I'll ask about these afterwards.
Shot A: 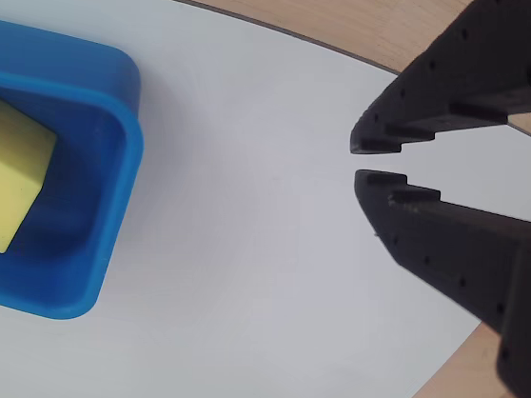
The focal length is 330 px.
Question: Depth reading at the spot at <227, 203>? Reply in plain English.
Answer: The camera is 0.277 m from the spot at <227, 203>.

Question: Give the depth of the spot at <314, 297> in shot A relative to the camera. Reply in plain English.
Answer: Maybe 0.330 m.

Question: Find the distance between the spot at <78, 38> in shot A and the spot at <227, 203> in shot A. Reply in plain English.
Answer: Around 0.154 m.

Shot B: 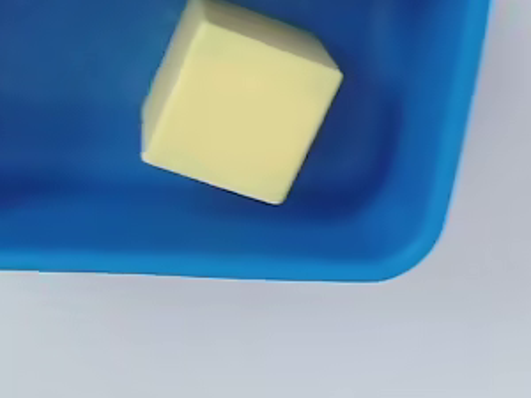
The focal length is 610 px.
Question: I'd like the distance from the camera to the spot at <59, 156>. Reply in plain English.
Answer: Somewhere near 0.249 m.

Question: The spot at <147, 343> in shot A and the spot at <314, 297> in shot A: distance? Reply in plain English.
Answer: Roughly 0.181 m.

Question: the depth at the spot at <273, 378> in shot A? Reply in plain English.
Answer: Somewhere near 0.370 m.

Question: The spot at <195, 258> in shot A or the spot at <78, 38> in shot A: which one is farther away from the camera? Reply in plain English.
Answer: I'd go with the spot at <195, 258> in shot A.

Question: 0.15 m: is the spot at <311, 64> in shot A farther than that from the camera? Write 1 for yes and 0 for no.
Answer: 1

